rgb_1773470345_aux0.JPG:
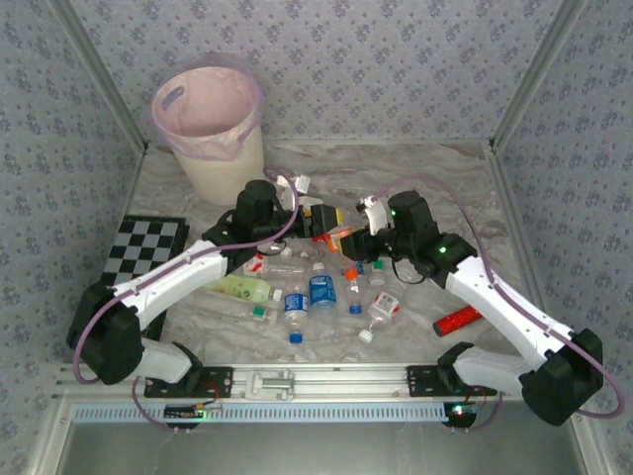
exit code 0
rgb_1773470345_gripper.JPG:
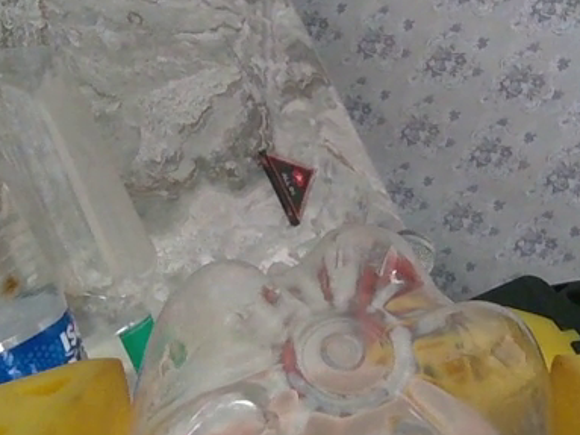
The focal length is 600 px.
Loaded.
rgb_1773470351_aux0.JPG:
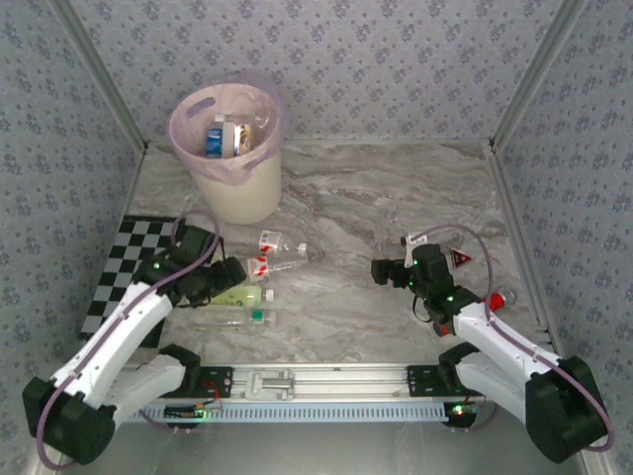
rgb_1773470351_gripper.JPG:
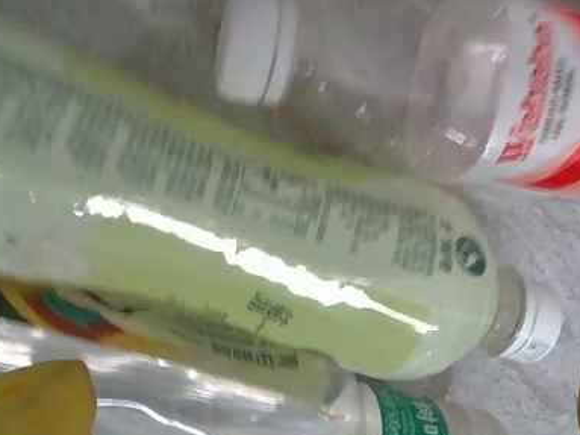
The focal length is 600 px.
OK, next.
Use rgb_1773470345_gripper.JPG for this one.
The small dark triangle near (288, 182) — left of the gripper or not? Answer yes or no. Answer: Yes
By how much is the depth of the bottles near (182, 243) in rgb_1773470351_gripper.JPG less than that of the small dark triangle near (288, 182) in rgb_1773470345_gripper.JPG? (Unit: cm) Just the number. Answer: 36.3
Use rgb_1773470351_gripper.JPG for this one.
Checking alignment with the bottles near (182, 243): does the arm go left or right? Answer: left
